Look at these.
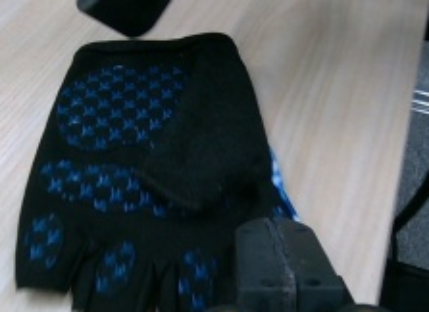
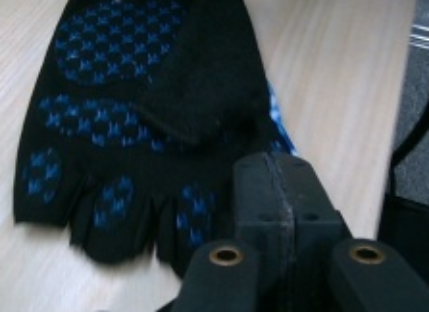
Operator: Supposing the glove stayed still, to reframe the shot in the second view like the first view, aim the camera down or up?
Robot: up
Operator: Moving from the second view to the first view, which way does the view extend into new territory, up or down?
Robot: up
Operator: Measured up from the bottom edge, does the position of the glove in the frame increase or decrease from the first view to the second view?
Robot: increase
